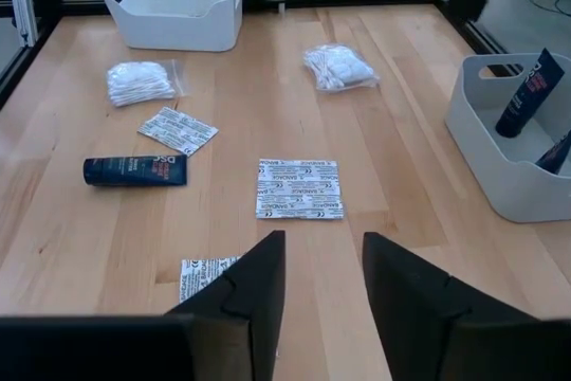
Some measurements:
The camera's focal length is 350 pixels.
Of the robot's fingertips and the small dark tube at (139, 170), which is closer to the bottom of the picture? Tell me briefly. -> The robot's fingertips are nearer the bottom of the picture than the small dark tube at (139, 170).
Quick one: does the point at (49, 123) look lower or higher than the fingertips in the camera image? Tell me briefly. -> The point at (49, 123) is higher in the camera image.
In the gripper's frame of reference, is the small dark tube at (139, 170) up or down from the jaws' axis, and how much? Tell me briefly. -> Move the gripper 5.4 cm down.
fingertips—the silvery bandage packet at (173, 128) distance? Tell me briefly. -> 37.7 cm from the fingertips.
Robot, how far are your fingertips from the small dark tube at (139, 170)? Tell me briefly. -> roughly 31.6 cm
